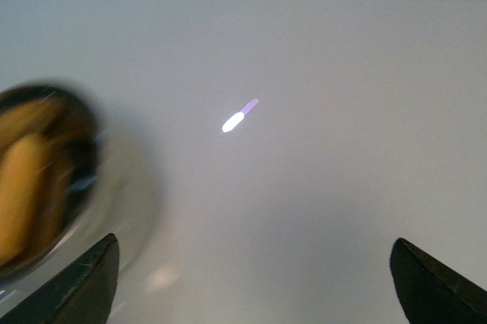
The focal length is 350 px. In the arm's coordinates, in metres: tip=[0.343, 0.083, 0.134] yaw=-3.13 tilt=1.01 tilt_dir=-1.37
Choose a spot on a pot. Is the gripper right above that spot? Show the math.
Pot: pixel (16, 183)
Spot straight below the gripper: (317, 316)
Gap right in the picture ≈ -0.294 m
Gap up in the picture ≈ 0.126 m
Picture right, in the arm's axes = (cos(yaw), sin(yaw)) = (cos(-3.13), sin(-3.13)) = (-1.000, -0.012)
Picture up, in the arm's axes = (-sin(yaw), cos(yaw)) = (0.012, -1.000)
Move = gap right × picture right + gap up × picture up = -0.294 × (-1.000, -0.012) + 0.126 × (0.012, -1.000) = (0.296, -0.122) m
Target = tip + move = (0.343, 0.083) + (0.296, -0.122) = (0.639, -0.039) m
Distance to move = √(0.296² + (-0.122)²) = 0.320 m
Lined up (within 0.02 m)? 0.320 ≥ 0.02, so no
